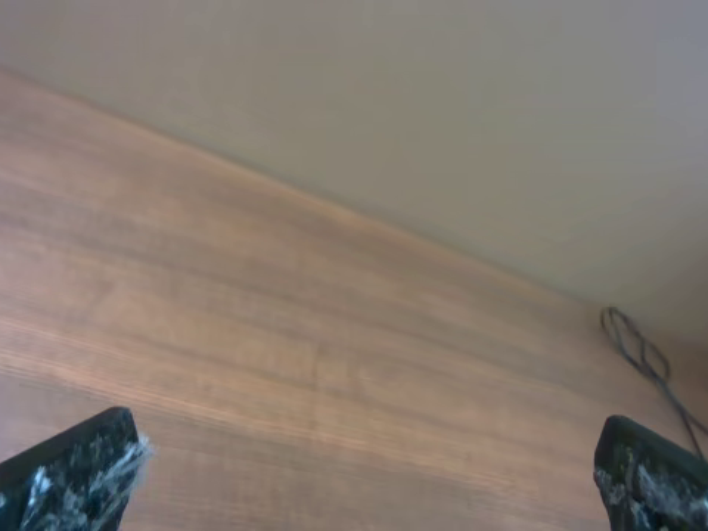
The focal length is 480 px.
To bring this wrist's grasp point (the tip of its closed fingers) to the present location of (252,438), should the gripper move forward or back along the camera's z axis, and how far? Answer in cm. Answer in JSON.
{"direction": "forward", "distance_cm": 21.0}

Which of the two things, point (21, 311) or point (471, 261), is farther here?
point (471, 261)

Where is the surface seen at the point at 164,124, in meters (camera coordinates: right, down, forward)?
(-0.228, -0.170, 0.585)

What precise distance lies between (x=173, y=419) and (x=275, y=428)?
0.064 meters

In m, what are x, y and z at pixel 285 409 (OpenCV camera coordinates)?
(-0.047, 0.100, 0.335)

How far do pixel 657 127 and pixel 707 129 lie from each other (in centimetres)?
7.0

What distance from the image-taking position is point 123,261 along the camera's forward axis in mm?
381

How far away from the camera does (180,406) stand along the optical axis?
0.302 m

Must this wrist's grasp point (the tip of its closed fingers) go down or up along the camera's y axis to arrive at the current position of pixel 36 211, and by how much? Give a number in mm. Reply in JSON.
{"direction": "up", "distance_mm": 76}

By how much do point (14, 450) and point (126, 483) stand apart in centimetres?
20.3

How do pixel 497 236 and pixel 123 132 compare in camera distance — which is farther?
pixel 497 236

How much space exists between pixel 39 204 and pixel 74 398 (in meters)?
0.196

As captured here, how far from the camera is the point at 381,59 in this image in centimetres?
54.9

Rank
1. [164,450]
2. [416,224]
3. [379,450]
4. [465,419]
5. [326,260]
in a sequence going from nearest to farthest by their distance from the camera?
[164,450]
[379,450]
[465,419]
[326,260]
[416,224]

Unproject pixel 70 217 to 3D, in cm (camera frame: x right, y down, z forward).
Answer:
(-23.1, -3.9, 39.7)

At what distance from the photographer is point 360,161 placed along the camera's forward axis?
617 millimetres

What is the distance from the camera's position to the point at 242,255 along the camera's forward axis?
45.7 cm

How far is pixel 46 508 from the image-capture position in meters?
0.071

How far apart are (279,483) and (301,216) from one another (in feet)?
1.107

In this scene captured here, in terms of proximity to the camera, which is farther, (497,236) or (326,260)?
(497,236)

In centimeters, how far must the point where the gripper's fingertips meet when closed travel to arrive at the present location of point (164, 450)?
22.3

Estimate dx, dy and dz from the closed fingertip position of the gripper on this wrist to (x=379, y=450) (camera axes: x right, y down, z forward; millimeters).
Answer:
(16, 98, 245)

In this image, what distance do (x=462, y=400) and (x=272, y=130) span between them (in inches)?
15.23

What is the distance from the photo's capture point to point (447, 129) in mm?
596

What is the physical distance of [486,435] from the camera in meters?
0.399

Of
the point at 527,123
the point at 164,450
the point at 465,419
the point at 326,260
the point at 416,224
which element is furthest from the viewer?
the point at 416,224

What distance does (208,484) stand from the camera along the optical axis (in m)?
0.270
